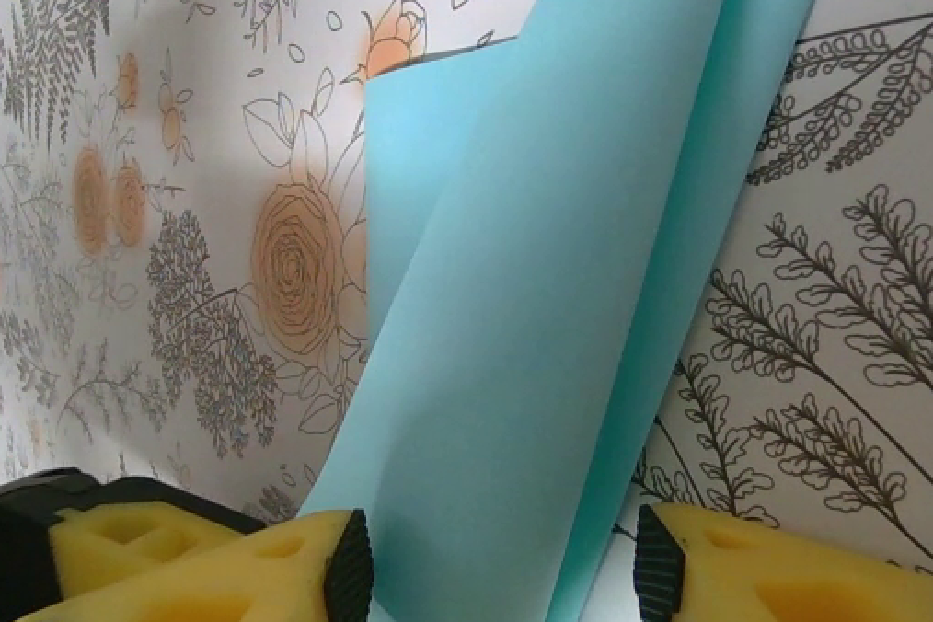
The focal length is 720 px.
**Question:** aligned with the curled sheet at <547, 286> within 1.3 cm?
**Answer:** No

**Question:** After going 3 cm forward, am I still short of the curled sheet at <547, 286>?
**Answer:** No

